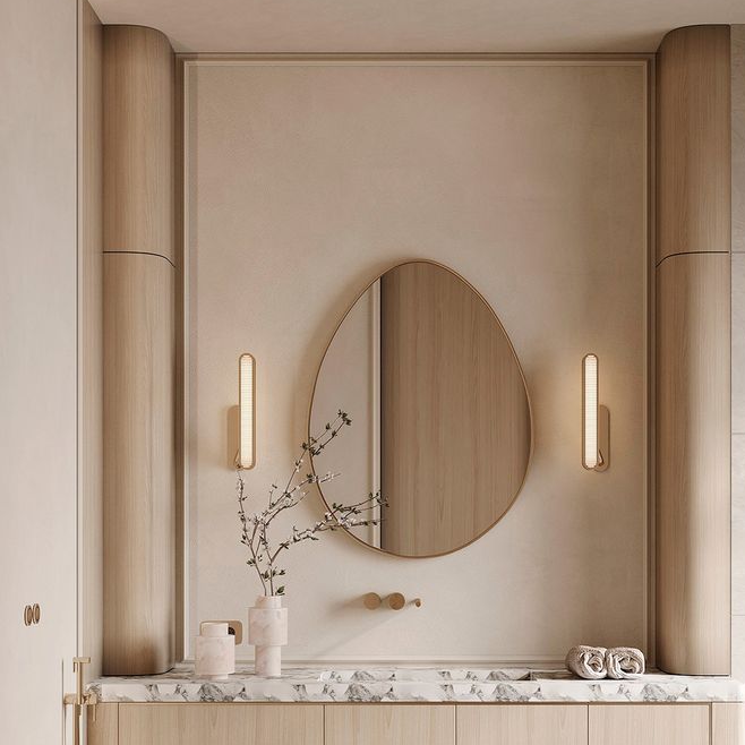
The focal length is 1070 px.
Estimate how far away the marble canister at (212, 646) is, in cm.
307.8
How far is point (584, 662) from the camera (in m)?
3.11
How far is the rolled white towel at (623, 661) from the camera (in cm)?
310.7
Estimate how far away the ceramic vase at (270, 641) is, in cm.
310.4
